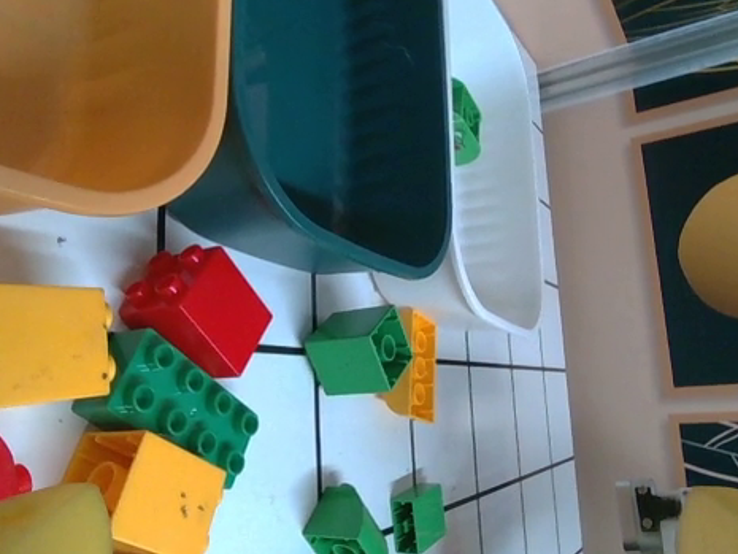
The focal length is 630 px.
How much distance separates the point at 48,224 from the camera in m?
0.210

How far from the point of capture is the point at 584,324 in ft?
2.556

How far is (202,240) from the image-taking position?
10.49 inches

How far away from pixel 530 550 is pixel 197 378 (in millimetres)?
436

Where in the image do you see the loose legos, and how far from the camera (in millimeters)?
(167,397), 217 millimeters

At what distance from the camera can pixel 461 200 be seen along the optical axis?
50.9 cm

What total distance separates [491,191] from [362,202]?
177 mm

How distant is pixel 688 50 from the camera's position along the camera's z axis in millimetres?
757

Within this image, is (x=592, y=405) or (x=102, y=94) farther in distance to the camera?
(x=592, y=405)

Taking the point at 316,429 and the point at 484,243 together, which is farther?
the point at 484,243

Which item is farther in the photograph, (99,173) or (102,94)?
(102,94)

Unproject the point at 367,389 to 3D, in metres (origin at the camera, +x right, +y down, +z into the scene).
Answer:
(-0.001, 0.055, 0.305)

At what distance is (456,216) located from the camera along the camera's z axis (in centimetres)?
50.7

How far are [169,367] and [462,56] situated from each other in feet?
1.206

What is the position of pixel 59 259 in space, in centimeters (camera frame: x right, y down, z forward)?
(-10.3, -0.6, 21.2)

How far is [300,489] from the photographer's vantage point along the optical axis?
0.981 ft

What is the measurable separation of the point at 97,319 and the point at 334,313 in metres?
0.170

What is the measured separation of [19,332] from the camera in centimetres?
16.5
